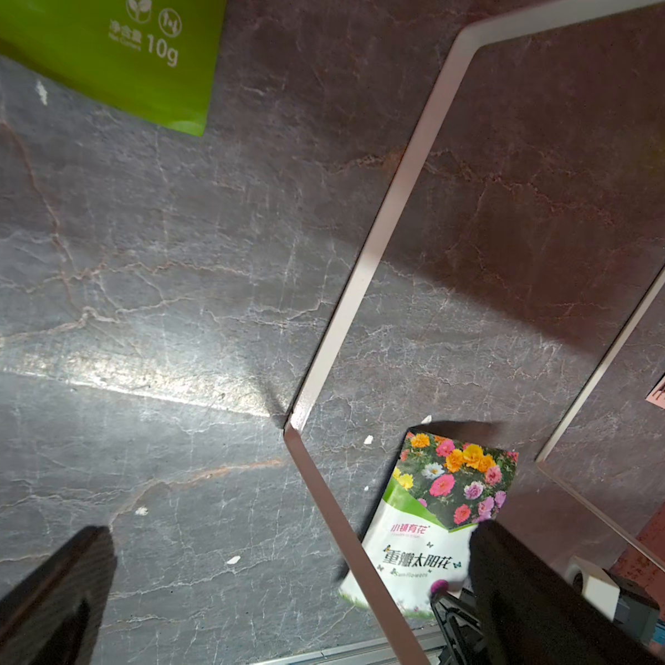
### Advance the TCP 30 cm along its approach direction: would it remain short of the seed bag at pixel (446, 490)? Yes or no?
no

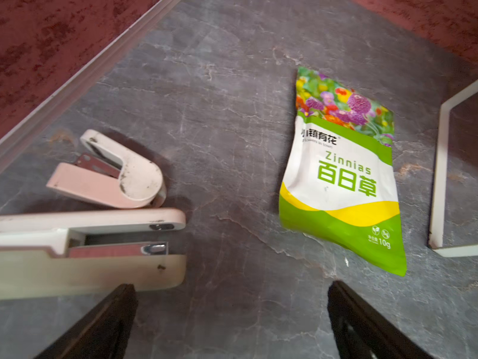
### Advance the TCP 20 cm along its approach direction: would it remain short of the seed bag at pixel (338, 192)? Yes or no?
no

